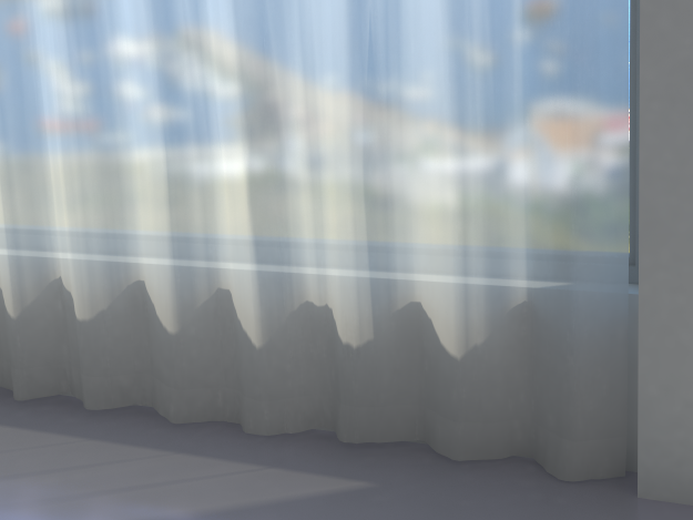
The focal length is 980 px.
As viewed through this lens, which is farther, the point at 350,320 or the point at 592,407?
the point at 350,320

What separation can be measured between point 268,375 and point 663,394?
1166 mm

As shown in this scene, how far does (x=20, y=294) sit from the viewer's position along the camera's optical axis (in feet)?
11.1

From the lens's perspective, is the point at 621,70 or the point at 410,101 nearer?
the point at 621,70

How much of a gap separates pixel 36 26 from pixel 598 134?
1.85m

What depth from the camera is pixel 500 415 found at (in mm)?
2747

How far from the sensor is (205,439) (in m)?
3.07

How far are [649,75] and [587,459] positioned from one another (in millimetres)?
1020

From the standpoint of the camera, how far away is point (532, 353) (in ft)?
8.85

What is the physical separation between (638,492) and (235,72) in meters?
1.59

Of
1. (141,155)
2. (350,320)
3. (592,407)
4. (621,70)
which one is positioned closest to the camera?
(621,70)

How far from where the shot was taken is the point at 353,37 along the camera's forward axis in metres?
2.65

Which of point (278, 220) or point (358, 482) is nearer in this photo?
point (358, 482)

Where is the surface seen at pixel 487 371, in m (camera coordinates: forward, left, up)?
(2.71, -0.39, -0.31)

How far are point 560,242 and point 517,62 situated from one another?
48 cm

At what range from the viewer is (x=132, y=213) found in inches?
126

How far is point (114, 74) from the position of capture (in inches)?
122

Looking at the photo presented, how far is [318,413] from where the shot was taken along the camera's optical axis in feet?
9.98

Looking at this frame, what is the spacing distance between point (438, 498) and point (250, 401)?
2.41ft

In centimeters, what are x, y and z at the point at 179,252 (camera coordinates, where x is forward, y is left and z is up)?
(306, 52, 2)

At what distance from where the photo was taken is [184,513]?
8.51ft

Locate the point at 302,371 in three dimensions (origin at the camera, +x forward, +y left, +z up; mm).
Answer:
(3007, 134, -339)

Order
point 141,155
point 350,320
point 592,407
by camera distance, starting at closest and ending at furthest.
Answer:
1. point 592,407
2. point 350,320
3. point 141,155
